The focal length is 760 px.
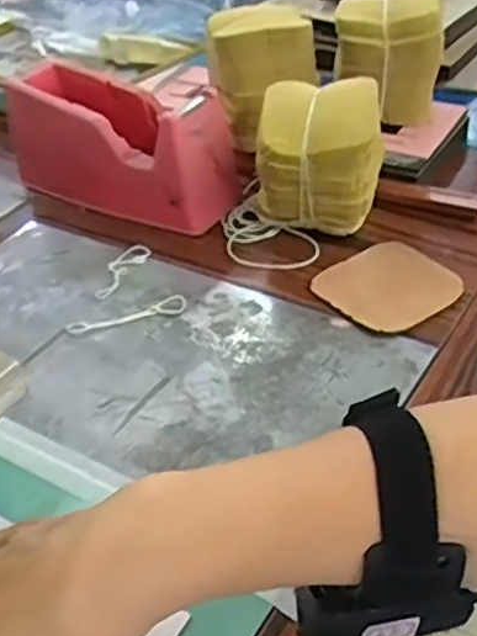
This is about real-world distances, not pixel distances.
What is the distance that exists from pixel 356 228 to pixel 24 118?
28.7 centimetres

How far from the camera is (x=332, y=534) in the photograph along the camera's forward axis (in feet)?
0.869

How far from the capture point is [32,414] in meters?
0.448

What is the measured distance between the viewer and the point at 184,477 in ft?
0.901

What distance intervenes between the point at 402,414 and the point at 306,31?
39.0 centimetres

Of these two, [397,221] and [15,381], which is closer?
[15,381]

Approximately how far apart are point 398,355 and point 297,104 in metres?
0.189

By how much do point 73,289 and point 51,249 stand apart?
6.1 centimetres

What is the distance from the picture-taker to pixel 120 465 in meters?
0.414

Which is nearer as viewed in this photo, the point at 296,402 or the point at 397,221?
the point at 296,402

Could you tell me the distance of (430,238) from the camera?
1.834 ft

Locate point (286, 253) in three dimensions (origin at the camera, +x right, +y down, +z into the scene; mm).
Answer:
(35, -47, 557)

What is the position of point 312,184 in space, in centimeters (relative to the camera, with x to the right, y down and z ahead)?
(5.1, -9.2, 52.3)

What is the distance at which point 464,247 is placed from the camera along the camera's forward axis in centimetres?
54.8

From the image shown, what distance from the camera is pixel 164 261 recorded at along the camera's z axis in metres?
0.558

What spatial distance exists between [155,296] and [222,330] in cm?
6.1

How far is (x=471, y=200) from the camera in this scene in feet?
1.869

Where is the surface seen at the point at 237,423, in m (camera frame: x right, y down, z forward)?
(-0.001, 0.060, 0.432)

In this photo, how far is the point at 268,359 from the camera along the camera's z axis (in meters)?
0.471

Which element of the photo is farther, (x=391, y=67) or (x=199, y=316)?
(x=391, y=67)

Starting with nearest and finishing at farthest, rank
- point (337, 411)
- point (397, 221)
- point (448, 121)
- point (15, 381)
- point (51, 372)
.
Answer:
point (15, 381) < point (337, 411) < point (51, 372) < point (397, 221) < point (448, 121)

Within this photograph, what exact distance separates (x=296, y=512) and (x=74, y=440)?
202 mm

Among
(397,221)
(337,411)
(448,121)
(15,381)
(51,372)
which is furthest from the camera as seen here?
(448,121)
